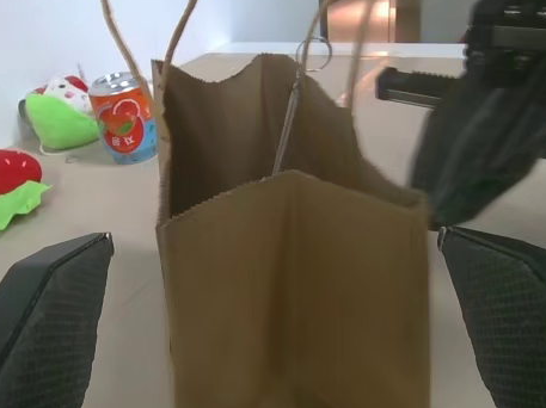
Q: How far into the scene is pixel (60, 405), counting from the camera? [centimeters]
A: Estimated at 6.9 centimeters.
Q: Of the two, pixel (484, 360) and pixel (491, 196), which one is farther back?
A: Pixel (491, 196) lies farther out.
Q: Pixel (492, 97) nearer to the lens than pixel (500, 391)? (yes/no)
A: no
